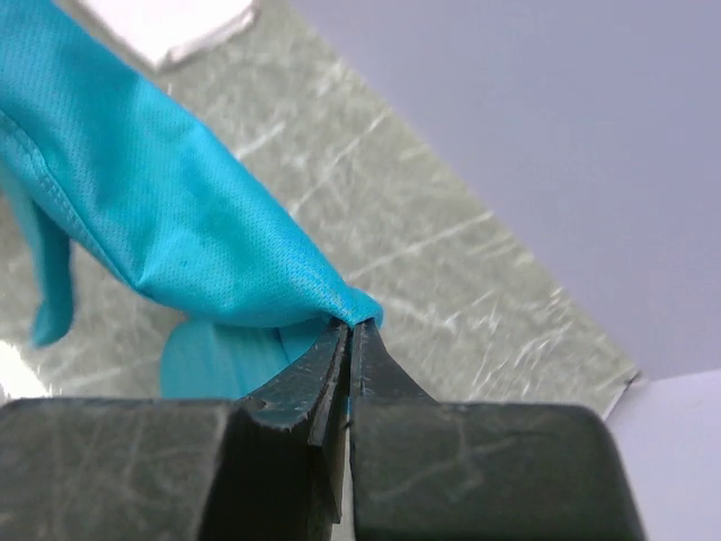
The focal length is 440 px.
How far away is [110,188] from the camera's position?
0.155 meters

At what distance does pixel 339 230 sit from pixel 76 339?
34.9 centimetres

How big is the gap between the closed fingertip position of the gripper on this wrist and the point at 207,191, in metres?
0.070

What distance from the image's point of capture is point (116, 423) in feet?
0.108

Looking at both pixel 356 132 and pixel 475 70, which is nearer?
pixel 475 70

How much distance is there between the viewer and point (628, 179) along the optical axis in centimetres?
53.5

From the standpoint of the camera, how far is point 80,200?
14.9cm

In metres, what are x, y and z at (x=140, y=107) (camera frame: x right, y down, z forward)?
(-0.088, -0.062, 0.169)

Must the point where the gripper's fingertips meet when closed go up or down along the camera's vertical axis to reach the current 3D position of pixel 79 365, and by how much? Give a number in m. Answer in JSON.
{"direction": "down", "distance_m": 0.091}

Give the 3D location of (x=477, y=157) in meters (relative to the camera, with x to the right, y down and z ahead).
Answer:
(0.166, -0.170, 0.680)

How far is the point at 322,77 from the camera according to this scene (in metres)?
0.730

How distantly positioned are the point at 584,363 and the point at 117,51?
835 mm

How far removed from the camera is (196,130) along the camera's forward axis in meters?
0.171

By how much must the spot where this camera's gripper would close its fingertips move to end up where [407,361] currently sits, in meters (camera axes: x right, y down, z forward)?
(0.056, 0.106, 0.444)

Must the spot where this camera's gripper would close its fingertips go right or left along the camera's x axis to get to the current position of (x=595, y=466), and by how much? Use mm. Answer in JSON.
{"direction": "right", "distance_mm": 21}

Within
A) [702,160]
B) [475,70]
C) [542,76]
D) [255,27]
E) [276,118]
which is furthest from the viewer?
[255,27]

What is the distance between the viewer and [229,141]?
2.105 ft

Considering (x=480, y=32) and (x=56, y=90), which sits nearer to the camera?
(x=56, y=90)

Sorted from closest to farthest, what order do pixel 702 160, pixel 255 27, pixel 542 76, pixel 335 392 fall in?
1. pixel 335 392
2. pixel 702 160
3. pixel 542 76
4. pixel 255 27

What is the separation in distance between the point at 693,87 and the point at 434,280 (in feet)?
1.209

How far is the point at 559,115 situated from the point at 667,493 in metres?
0.454

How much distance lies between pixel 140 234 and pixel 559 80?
1.727ft

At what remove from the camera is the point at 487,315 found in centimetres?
65.0

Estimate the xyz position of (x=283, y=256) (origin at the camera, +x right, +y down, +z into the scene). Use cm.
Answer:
(-2.8, -0.4, 14.2)

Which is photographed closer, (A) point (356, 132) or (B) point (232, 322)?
(B) point (232, 322)

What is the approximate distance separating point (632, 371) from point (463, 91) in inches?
19.61

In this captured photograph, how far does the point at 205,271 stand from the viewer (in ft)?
0.489
